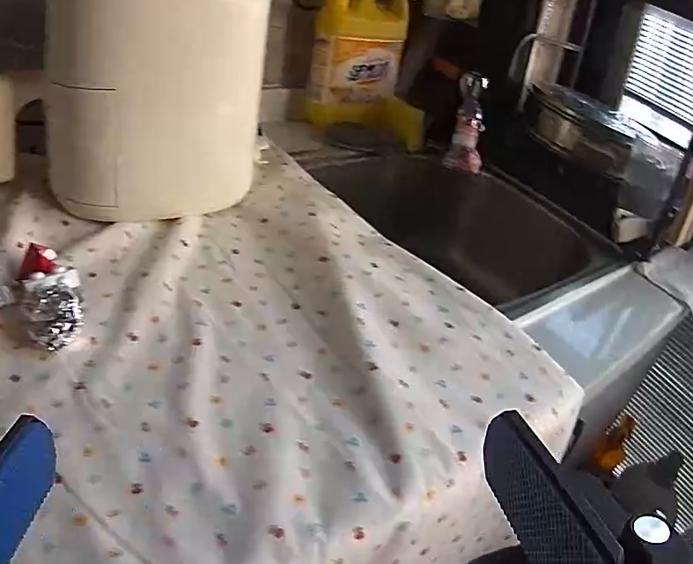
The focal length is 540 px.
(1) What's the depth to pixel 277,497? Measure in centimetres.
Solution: 28.0 centimetres
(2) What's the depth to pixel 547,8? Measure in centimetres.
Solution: 74.6 centimetres
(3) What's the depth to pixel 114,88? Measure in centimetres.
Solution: 38.6 centimetres
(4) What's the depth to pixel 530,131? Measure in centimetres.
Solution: 72.3 centimetres
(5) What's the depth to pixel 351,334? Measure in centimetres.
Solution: 39.3 centimetres
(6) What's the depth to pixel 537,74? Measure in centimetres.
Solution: 81.8 centimetres
